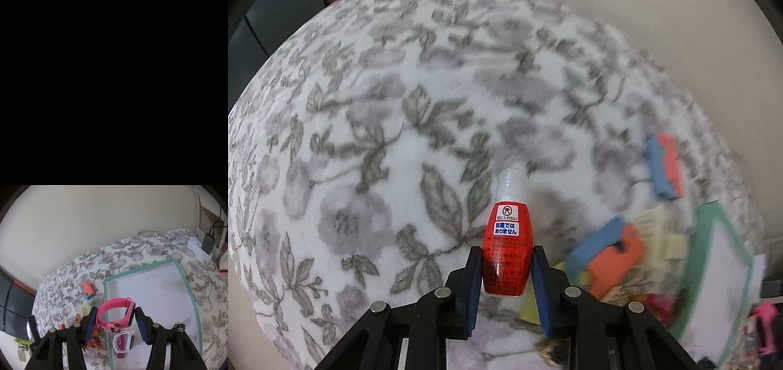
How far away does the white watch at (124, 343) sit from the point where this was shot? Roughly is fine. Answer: About 19 centimeters.
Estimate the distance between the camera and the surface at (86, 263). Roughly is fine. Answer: 41 centimeters, roughly.
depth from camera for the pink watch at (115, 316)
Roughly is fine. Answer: The pink watch at (115, 316) sits about 24 centimeters away.
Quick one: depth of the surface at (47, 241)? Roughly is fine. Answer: The depth is 38 centimeters.
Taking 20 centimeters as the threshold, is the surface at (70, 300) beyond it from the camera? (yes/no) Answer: yes
